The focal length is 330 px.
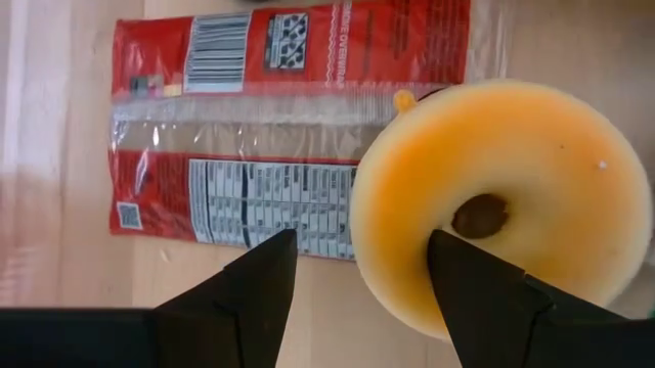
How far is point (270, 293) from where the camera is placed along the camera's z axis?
77 mm

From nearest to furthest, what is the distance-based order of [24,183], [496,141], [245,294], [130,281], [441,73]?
[245,294] → [496,141] → [441,73] → [130,281] → [24,183]

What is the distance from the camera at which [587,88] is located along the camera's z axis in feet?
0.393

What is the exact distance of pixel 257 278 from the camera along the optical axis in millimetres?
71

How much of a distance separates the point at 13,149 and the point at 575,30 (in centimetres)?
28.4

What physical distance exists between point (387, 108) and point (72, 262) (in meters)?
0.181

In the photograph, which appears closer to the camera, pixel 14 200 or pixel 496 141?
pixel 496 141

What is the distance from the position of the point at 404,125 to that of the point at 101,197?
161 mm

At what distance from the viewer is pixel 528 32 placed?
0.411 feet

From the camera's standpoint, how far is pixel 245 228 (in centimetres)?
14.1

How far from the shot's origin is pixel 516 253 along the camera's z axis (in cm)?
10.9

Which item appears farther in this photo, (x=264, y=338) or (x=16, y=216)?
(x=16, y=216)

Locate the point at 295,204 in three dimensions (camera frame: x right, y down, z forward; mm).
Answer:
(-14, 7, 135)

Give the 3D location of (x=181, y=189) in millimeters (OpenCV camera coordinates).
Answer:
(-65, 1, 145)

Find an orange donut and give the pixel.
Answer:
(501, 204)

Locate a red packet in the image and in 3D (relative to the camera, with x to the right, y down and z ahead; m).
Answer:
(287,133), at (-0.018, -0.022, 0.133)

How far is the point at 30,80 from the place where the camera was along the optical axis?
7.39 inches

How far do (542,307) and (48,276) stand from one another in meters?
0.227

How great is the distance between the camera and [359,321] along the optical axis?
137mm
